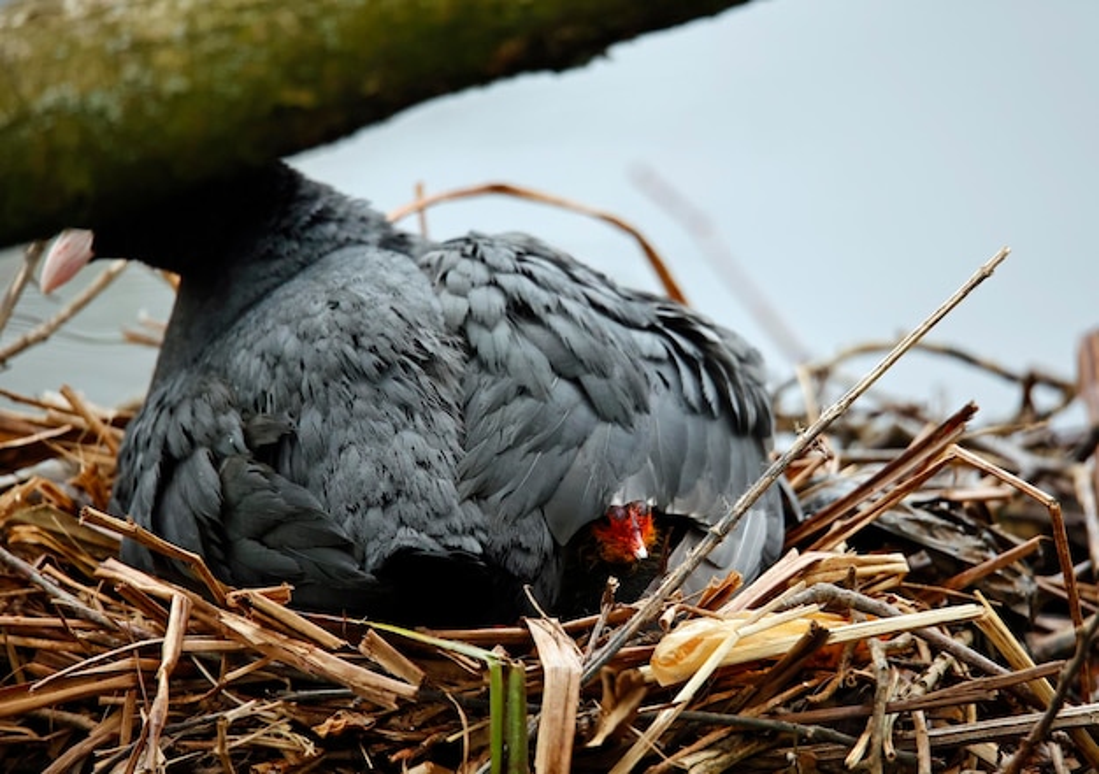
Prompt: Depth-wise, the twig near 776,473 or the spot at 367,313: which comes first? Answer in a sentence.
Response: The closer one is the twig near 776,473.

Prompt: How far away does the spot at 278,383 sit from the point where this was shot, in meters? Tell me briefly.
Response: Roughly 0.869 m from the viewpoint.

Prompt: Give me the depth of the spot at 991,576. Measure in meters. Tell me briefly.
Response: Looks like 0.938 m.

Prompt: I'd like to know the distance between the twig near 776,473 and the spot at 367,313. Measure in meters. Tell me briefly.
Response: Roughly 0.227 m in a straight line.

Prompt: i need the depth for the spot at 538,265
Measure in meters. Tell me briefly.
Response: 0.911 m from the camera.

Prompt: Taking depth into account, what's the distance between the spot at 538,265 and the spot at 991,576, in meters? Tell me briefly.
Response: roughly 0.252 m

